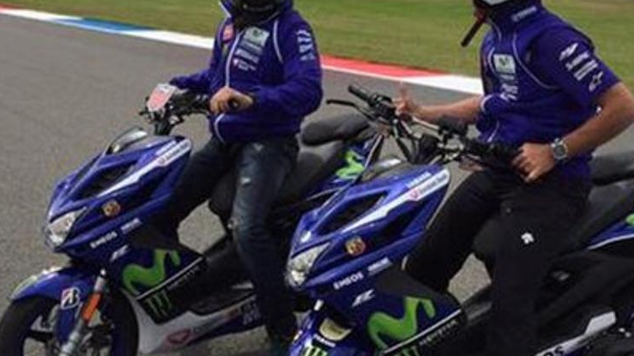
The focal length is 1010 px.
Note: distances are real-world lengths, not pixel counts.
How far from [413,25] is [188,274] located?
72.8ft

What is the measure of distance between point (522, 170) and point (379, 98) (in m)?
0.64

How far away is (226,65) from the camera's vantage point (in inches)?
171

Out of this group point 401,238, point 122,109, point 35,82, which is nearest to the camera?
point 401,238

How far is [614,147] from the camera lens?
927 centimetres

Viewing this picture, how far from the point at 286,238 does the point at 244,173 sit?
0.32m

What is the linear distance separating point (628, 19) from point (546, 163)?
87.9 feet

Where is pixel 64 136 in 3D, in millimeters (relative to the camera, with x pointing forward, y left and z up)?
(9621, 2394, 390)

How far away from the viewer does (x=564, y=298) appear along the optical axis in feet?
12.0

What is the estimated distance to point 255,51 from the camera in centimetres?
424

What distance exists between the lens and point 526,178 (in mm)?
3342

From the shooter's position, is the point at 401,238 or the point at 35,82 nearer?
the point at 401,238

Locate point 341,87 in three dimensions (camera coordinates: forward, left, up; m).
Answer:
(13.24, -0.33, 1.20)

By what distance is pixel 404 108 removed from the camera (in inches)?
144

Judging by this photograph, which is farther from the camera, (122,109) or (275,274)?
(122,109)

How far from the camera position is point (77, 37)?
20235 mm

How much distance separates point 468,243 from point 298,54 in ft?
3.54

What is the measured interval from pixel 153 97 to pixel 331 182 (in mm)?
823

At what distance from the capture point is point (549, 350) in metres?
3.60

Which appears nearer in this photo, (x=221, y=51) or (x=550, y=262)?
(x=550, y=262)

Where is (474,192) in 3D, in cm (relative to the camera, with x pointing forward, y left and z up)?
(371, -59, -5)

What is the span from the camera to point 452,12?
30924 mm

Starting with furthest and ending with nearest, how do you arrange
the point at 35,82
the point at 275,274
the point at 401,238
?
the point at 35,82 > the point at 275,274 > the point at 401,238
